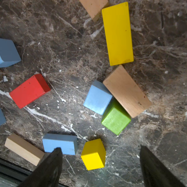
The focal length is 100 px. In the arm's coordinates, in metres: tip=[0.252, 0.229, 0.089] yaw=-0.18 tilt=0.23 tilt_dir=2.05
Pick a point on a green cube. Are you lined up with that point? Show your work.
Green cube: pixel (114, 119)
Spot straight below the gripper: (106, 122)
Offset right in the picture ≈ 0.011 m
Offset up in the picture ≈ 0.005 m
Picture right, in the arm's axes = (cos(yaw), sin(yaw)) = (cos(-0.18), sin(-0.18)) = (0.984, -0.179)
Picture up, in the arm's axes = (-sin(yaw), cos(yaw)) = (0.179, 0.984)
Move = offset right * picture right + offset up * picture up = 0.011 * (0.984, -0.179) + 0.005 * (0.179, 0.984) = (0.012, 0.003) m
Target = tip + move = (0.252, 0.229) + (0.012, 0.003) = (0.264, 0.232) m
Distance to move = sqrt(0.012^2 + 0.003^2) = 0.012 m
Lined up (within 0.02 m)? 0.012 < 0.02, so yes
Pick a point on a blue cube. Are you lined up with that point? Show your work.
Blue cube: pixel (98, 98)
Spot straight below the gripper: (106, 122)
Offset right in the picture ≈ -0.011 m
Offset up in the picture ≈ 0.033 m
Picture right, in the arm's axes = (cos(yaw), sin(yaw)) = (cos(-0.18), sin(-0.18)) = (0.984, -0.179)
Picture up, in the arm's axes = (-sin(yaw), cos(yaw)) = (0.179, 0.984)
Move = offset right * picture right + offset up * picture up = -0.011 * (0.984, -0.179) + 0.033 * (0.179, 0.984) = (-0.005, 0.034) m
Target = tip + move = (0.252, 0.229) + (-0.005, 0.034) = (0.247, 0.263) m
Distance to move = sqrt((-0.005)^2 + 0.034^2) = 0.034 m
Lined up (within 0.02 m)? 0.034 >= 0.02, so no
